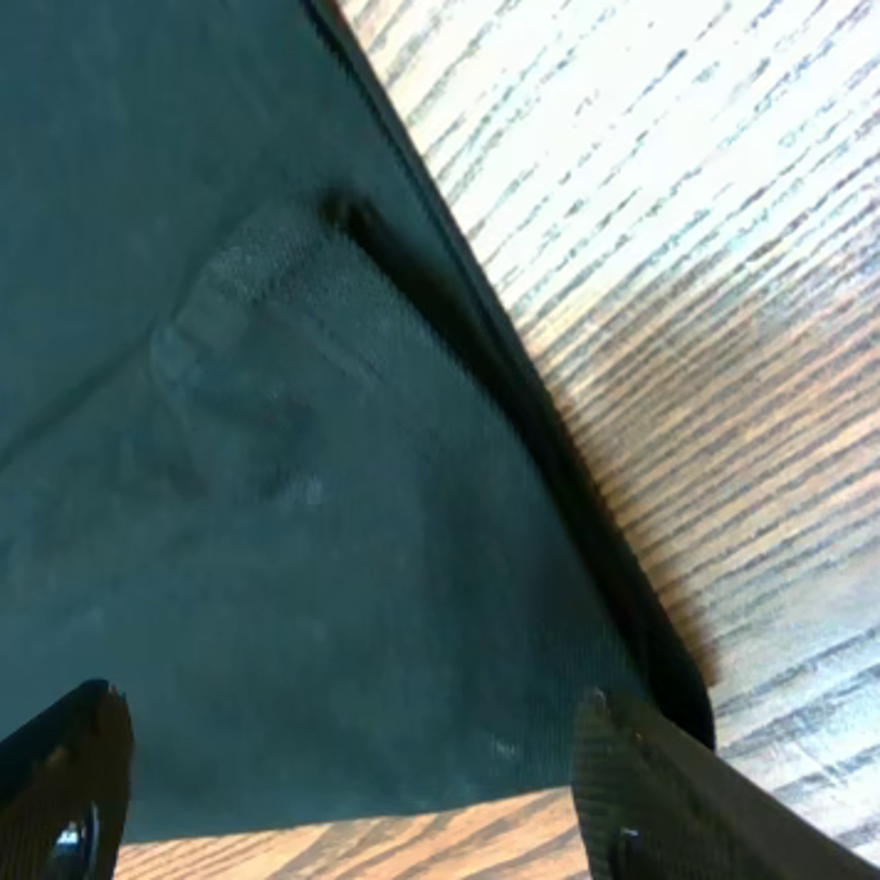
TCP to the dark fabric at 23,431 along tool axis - 4.8 in
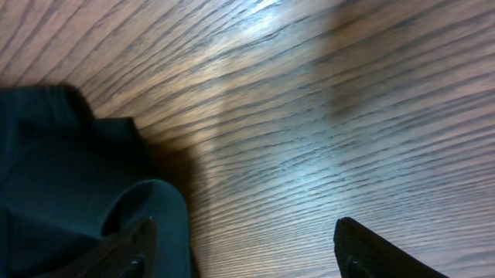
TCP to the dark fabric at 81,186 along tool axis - 1.4 in
